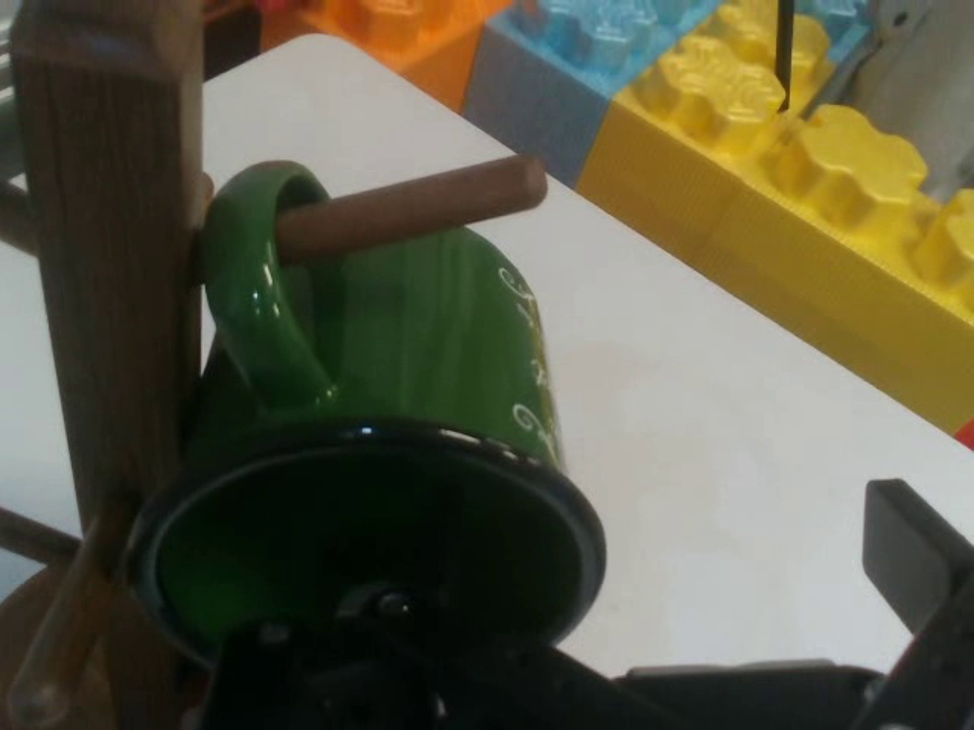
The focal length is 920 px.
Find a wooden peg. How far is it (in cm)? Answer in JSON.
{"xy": [41, 691], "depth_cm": 15.1}
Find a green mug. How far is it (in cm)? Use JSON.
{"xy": [373, 452], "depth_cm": 16.2}
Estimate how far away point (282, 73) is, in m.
0.66
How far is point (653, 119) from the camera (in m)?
0.94
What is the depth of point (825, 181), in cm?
89.3
